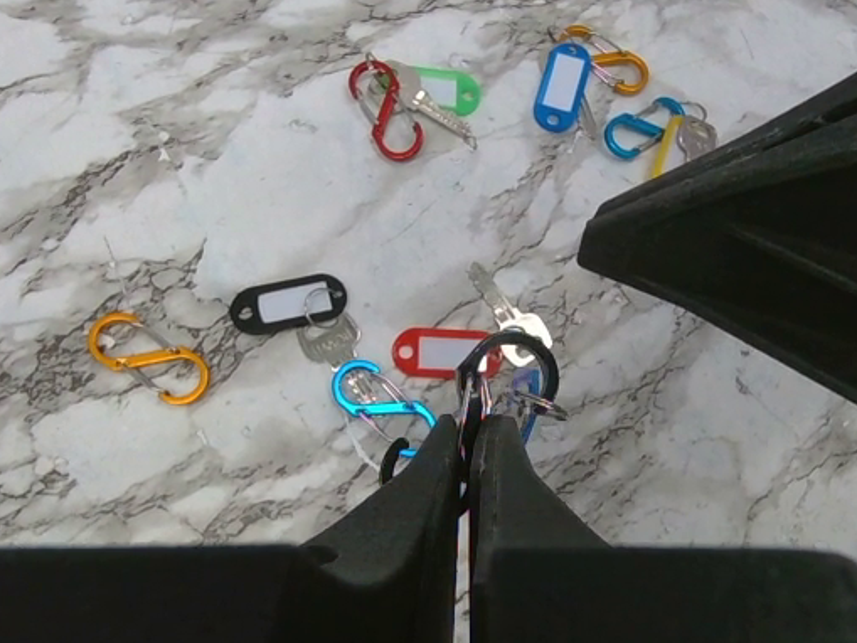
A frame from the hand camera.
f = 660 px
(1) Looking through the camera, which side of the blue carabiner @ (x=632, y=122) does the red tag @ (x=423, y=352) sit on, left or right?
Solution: left
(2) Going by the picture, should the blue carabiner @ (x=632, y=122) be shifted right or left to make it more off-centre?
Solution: right
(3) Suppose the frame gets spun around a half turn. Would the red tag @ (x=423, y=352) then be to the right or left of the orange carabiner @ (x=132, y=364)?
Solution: left
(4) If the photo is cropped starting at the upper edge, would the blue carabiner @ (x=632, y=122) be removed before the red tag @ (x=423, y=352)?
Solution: yes
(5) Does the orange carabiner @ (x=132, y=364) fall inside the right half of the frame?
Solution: no
